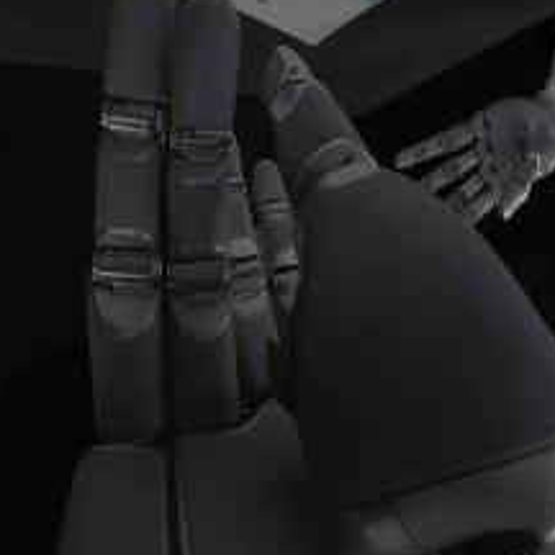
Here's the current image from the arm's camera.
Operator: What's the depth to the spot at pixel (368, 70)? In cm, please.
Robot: 52.4
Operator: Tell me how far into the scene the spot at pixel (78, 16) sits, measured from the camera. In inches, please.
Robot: 9.2
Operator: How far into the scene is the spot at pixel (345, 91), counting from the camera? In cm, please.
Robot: 58.1
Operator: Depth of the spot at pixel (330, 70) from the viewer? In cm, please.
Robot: 48.4
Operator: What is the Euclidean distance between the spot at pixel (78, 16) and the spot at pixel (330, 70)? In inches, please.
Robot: 14.5
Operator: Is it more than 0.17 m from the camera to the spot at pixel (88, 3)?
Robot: yes
